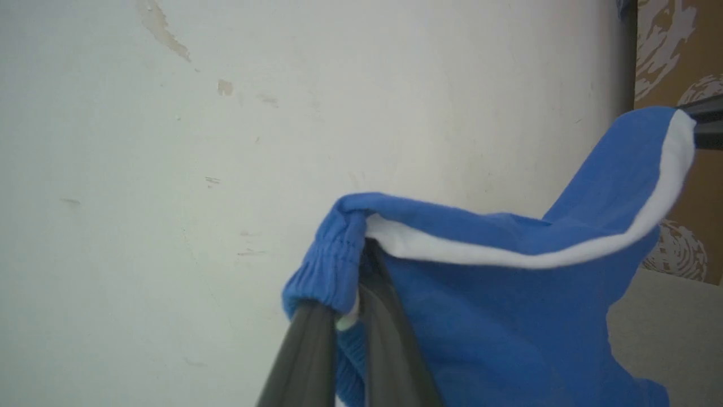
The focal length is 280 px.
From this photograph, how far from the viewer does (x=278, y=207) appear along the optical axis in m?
0.324

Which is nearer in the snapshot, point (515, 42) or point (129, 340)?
point (129, 340)

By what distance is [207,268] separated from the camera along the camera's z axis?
0.969 ft

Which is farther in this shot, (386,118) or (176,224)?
(386,118)

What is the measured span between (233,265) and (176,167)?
0.394 ft

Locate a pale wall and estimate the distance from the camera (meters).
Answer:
[170,170], 0.265 meters

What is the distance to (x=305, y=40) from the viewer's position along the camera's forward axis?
1.003 ft

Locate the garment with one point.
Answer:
(497,305)

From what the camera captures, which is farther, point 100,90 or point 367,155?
point 367,155

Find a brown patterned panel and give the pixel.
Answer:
(678, 57)

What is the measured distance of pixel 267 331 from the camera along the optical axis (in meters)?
0.342

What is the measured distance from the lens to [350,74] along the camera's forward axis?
1.113 feet

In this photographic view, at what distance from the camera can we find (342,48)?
0.328 m

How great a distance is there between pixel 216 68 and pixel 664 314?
0.686 meters

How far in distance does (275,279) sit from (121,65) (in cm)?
26.0

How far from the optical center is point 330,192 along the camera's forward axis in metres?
0.354

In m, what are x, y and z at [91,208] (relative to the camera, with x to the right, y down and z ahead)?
(-0.239, 0.013, 0.238)

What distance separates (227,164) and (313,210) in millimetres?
111

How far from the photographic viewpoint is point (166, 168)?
0.861 feet

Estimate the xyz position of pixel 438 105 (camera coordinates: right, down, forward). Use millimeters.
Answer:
(117, -134, 416)
